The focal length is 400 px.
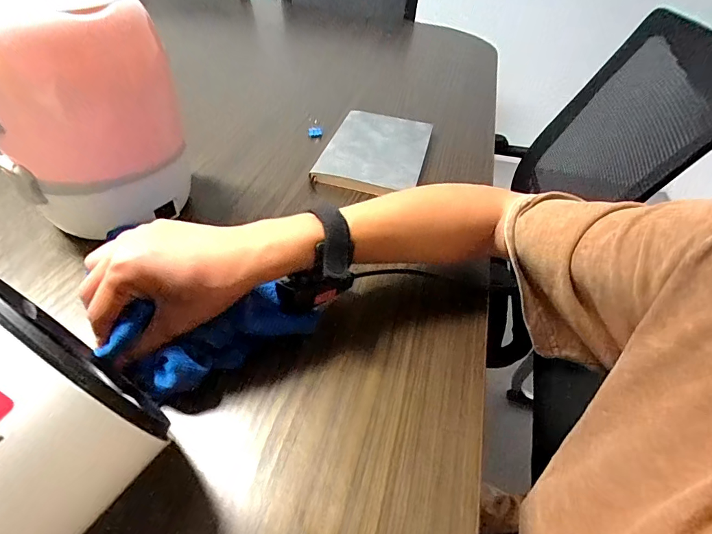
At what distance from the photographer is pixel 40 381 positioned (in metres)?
0.170

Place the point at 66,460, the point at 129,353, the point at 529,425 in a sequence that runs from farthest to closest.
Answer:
the point at 529,425, the point at 129,353, the point at 66,460

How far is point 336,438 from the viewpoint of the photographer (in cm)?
31.6

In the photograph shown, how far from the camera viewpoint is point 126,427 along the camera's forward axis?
196 millimetres

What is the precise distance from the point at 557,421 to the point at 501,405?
15.9 cm

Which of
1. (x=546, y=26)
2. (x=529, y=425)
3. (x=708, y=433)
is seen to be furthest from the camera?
(x=529, y=425)

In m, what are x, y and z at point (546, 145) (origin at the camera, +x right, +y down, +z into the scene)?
(0.444, -0.282, 0.944)

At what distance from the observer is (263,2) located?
134.2 cm

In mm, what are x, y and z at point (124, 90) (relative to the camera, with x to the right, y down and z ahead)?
(-214, -163, 375)

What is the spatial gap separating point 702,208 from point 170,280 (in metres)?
0.333

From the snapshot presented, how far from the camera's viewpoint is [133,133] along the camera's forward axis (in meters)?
0.403

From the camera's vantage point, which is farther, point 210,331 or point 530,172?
point 530,172

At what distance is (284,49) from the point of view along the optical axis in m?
1.520

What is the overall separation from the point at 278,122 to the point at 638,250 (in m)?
1.820

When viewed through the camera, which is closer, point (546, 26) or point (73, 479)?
point (73, 479)

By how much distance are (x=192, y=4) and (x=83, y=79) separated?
130.2cm

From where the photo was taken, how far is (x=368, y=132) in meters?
0.637

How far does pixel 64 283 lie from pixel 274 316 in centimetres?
22.9

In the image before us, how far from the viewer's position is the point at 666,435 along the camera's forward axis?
9.21 inches

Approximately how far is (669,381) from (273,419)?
269mm

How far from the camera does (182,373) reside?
305mm

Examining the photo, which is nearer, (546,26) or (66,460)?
(66,460)

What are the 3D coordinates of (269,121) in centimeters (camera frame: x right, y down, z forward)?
(-40.1, -67.4, 187.2)
